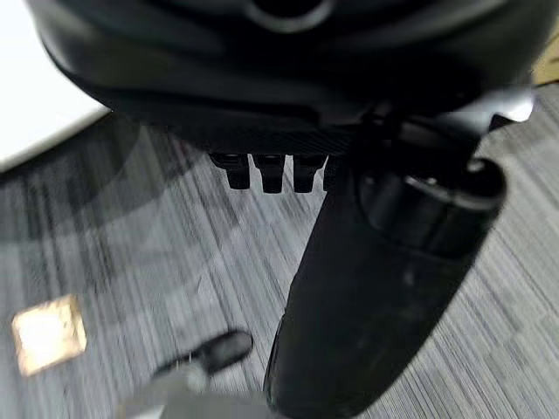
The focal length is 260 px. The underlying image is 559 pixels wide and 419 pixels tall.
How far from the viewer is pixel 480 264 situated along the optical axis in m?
0.731

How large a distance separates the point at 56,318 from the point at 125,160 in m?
0.406

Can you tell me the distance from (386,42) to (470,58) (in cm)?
1.2

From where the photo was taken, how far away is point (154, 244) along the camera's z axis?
0.638 m

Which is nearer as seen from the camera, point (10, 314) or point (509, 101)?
point (509, 101)

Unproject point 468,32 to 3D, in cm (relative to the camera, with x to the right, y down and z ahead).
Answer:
(2.5, -2.7, 3.7)

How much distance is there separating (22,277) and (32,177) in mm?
257

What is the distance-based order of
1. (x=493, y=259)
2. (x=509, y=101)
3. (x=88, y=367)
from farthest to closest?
(x=493, y=259), (x=88, y=367), (x=509, y=101)

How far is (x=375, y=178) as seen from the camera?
0.143ft

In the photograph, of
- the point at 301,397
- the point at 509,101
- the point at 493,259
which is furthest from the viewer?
the point at 493,259

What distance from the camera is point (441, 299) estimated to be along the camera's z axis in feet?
0.164

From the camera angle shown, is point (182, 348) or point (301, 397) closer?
point (301, 397)

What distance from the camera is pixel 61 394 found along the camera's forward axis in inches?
20.03

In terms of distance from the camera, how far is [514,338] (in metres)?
0.662

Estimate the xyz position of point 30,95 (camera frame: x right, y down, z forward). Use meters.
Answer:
(-0.298, -0.142, 0.290)

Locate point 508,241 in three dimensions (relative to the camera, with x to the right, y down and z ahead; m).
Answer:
(0.627, 0.059, 0.778)

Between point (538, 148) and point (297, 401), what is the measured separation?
1312 millimetres

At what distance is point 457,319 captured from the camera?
0.662 metres

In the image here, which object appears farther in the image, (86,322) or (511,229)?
(511,229)

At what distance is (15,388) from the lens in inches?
19.65

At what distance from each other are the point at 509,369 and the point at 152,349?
82.3 cm

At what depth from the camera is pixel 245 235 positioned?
0.678 metres

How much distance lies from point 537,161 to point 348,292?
1.255 m
